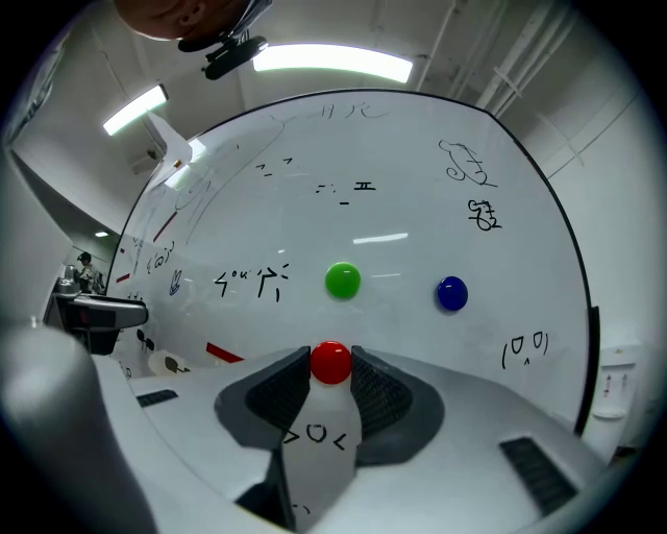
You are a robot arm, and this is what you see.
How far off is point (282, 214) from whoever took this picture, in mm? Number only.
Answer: 167
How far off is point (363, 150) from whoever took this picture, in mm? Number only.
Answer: 184
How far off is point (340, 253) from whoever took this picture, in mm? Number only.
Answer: 143
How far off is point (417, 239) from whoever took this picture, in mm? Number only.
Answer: 137
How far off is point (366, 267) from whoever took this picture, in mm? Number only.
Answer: 136
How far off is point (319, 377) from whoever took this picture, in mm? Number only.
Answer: 103
